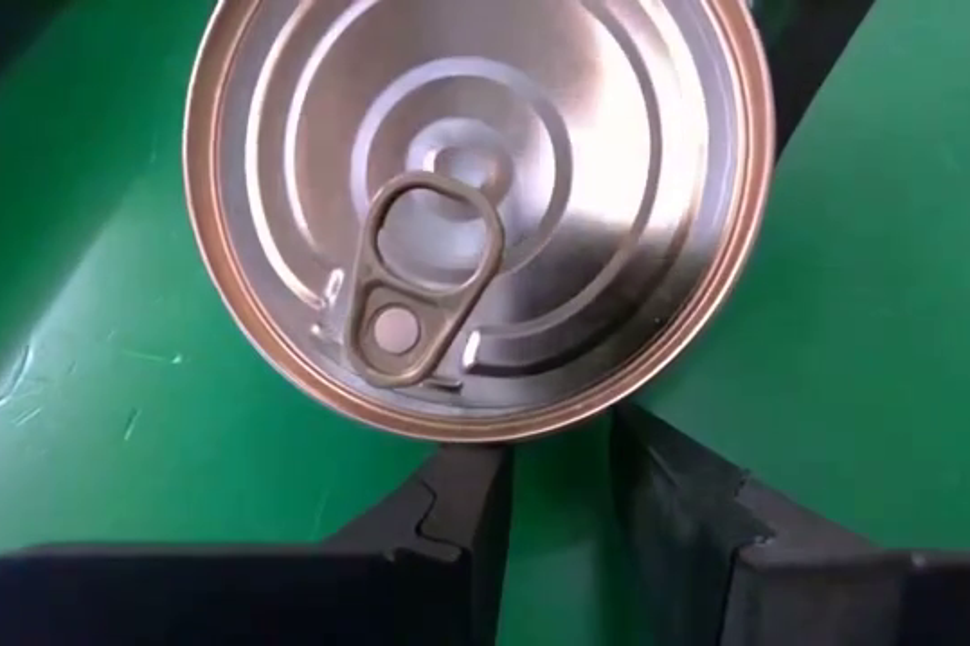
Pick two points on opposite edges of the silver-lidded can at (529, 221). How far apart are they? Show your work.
Actual size ≈ 9.8 cm
Opposite edges: (193, 221), (758, 221)
Apparent size = 758 - 193 = 565 px
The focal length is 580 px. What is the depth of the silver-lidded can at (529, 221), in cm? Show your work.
Depth = focal length × actual size / apparent size = 580 × 9.8 / 565 = 10.1 cm
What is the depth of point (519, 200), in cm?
10.4
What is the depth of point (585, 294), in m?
0.101
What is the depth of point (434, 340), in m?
0.097
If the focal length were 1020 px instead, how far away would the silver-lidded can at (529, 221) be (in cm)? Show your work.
Depth = focal length × actual size / apparent size = 1020 × 9.8 / 565 = 17.7 cm
